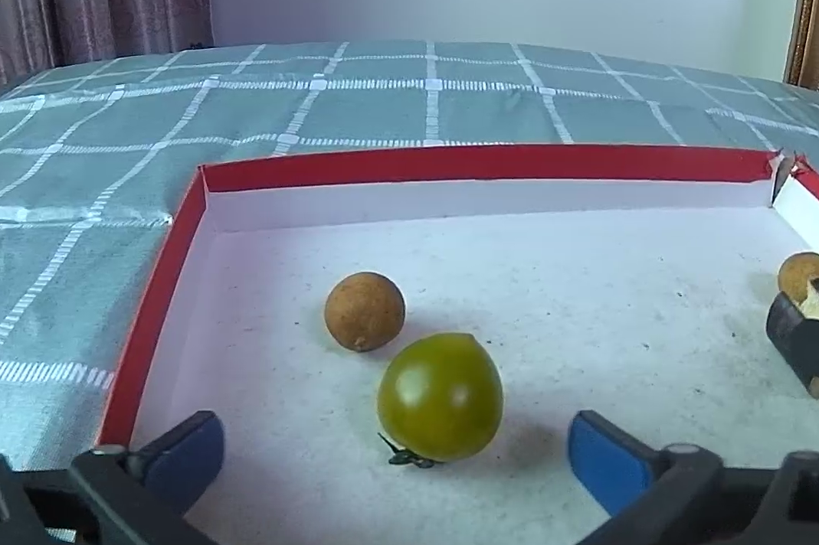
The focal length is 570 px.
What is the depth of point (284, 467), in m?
0.16
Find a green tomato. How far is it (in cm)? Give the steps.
Pixel: (441, 390)
Edges: (439, 334), (439, 461)
Size in the image = 461 − 334 = 127 px
Actual size ≈ 3.4 cm
Distance from the camera = focal length × actual size / size in the image = 570 × 3.4 / 127 = 15.3 cm
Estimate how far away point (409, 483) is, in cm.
15.3
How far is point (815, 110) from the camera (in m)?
0.49
